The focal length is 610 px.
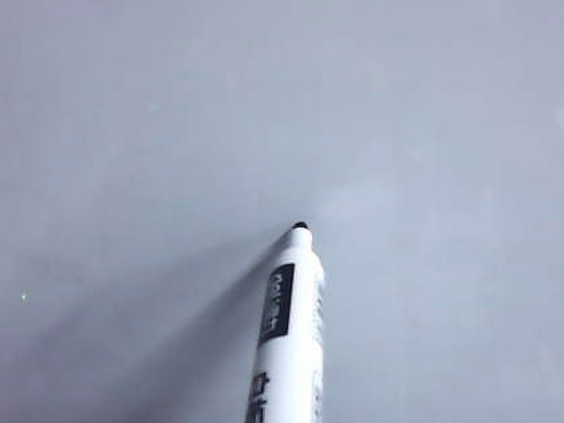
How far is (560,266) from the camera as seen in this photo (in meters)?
0.180

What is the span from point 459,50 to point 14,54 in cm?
12.9

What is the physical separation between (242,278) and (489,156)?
0.085 meters

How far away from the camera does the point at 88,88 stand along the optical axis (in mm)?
190

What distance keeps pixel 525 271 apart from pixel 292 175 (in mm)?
77

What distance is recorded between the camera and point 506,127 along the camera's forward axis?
0.172 meters

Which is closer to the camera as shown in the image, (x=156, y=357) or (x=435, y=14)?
(x=435, y=14)

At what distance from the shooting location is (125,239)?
200 millimetres

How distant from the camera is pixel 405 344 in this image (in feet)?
0.641

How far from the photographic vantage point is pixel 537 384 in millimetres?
192

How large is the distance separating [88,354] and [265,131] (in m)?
0.099

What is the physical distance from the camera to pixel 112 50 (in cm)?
18.6

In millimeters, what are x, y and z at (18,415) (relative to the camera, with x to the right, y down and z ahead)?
(-92, 72, 222)

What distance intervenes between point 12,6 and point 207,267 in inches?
3.72

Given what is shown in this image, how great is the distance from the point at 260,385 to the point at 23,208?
11.9 cm

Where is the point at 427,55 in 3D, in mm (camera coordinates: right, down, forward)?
(41, -43, 170)

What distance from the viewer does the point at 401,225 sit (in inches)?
7.28

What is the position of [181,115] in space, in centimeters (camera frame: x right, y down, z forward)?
(-3.0, -2.9, 18.8)

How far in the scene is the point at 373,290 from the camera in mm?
192

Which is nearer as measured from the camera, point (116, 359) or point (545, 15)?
point (545, 15)
